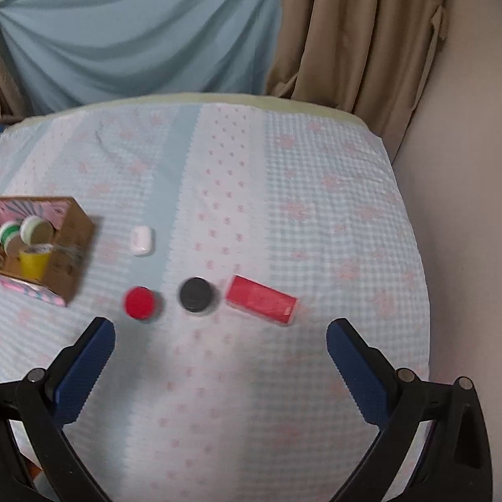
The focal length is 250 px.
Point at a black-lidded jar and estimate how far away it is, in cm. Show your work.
Pixel: (196, 296)
Edges: (178, 295), (215, 295)
Size in pixels = 215 - 178 = 37 px
True size ≈ 5.4 cm
Distance from the camera = focal length · true size / size in pixels = 250 · 5.4 / 37 = 36.5 cm
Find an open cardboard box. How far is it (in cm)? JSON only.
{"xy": [71, 252], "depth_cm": 37.8}
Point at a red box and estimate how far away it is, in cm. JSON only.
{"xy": [261, 299], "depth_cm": 34.3}
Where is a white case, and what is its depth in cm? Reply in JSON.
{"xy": [142, 240], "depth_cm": 42.8}
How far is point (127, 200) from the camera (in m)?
0.484
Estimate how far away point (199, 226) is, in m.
0.444
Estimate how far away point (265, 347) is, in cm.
33.9
